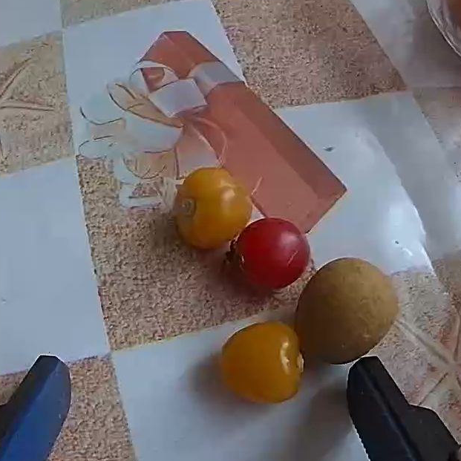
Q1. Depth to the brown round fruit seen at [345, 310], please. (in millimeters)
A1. Relative to the camera, the brown round fruit seen at [345, 310] sits at a depth of 107mm.

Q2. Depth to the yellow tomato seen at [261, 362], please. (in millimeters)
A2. Relative to the camera, the yellow tomato seen at [261, 362] sits at a depth of 107mm.

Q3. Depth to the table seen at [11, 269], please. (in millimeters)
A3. Relative to the camera, the table seen at [11, 269] sits at a depth of 132mm.

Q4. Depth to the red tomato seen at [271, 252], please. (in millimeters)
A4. Relative to the camera, the red tomato seen at [271, 252] sits at a depth of 119mm.

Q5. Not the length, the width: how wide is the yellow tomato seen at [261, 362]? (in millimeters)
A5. A grasp on the yellow tomato seen at [261, 362] requires a jaw opening of about 21mm.

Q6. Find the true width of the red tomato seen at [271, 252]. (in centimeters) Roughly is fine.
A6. In reality, the red tomato seen at [271, 252] is 2cm wide.

